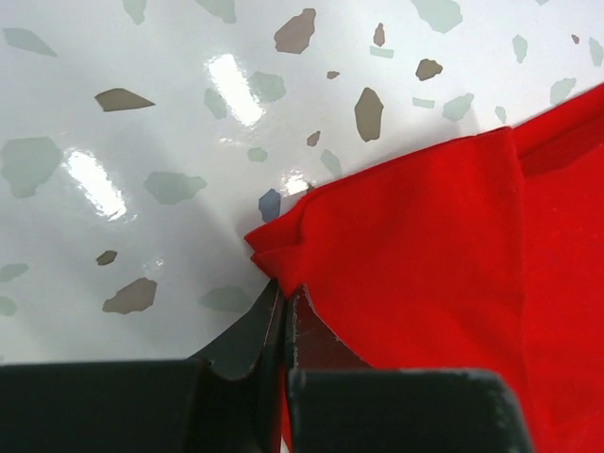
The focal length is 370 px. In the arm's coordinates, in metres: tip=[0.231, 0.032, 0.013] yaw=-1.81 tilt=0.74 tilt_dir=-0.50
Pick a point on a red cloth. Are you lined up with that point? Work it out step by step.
Red cloth: at (454, 255)
Going straight down, the gripper lands at: (286, 287)
Gap right in the image ≈ 0.075 m
Gap up in the image ≈ 0.011 m
Image right, in the arm's axes = (cos(yaw), sin(yaw)) = (cos(-1.81), sin(-1.81)) = (-0.237, -0.972)
Image up, in the arm's axes = (-sin(yaw), cos(yaw)) = (0.972, -0.237)
Move = gap right × image right + gap up × image up = 0.075 × (-0.237, -0.972) + 0.011 × (0.972, -0.237) = (-0.007, -0.076) m
Target = tip + move = (0.231, 0.032) + (-0.007, -0.076) = (0.224, -0.044) m
Length of the move = √((-0.007)² + (-0.076)²) = 0.076 m
Lined up (within 0.02 m)? 0.076 ≥ 0.02, so no
